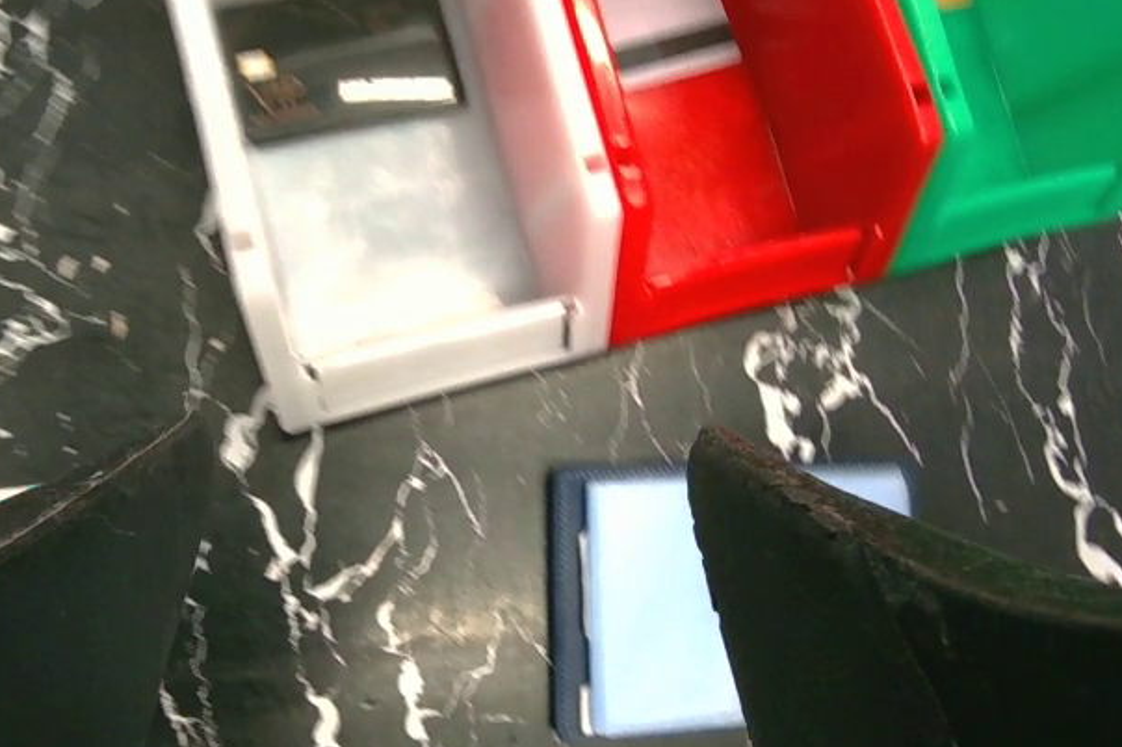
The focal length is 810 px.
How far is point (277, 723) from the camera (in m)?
0.29
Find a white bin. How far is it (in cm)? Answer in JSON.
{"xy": [420, 233], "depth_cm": 32.1}
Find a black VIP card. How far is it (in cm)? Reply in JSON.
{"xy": [342, 58], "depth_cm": 31.8}
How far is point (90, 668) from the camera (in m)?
0.10
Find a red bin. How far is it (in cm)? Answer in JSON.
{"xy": [758, 86], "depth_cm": 34.8}
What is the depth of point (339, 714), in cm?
29.6
